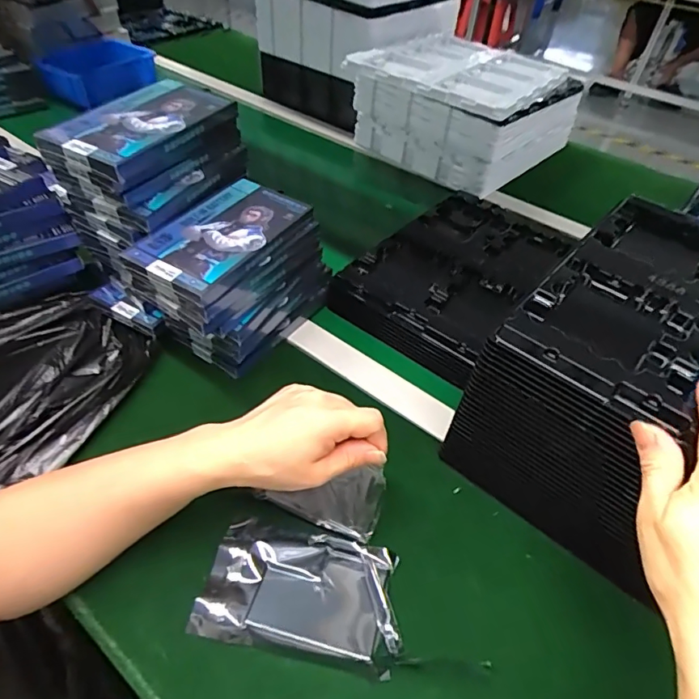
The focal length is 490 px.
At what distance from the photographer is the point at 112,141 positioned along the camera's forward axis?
0.427m

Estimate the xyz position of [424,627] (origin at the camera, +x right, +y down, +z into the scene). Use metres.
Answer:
(0.055, 0.203, 0.358)

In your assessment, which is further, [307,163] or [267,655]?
[307,163]

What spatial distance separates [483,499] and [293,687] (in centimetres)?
21.2

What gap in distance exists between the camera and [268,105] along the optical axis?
101.1 centimetres

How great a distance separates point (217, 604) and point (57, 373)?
0.945 ft

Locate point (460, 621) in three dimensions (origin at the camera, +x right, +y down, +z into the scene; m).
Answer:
(0.082, 0.201, 0.361)

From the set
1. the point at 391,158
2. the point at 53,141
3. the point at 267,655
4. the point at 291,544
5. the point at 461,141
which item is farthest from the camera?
the point at 391,158

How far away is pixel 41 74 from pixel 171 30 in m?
0.548

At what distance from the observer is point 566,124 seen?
0.900 m

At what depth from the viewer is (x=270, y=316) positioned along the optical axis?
513 millimetres

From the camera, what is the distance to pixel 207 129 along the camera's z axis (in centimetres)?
48.6

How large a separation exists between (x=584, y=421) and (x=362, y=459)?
0.158m

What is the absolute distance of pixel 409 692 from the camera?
327 mm

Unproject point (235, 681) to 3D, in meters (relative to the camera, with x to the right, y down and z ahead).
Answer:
(-0.077, 0.224, 0.329)

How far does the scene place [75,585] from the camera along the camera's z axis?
349 mm

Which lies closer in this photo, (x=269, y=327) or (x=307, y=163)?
(x=269, y=327)

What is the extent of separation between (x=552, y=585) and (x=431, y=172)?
67.5 cm

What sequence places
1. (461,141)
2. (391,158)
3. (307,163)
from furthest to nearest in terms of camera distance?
(307,163), (391,158), (461,141)

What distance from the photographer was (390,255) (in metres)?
0.613

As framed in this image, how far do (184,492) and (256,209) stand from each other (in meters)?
0.278

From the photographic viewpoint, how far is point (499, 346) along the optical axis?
351 mm
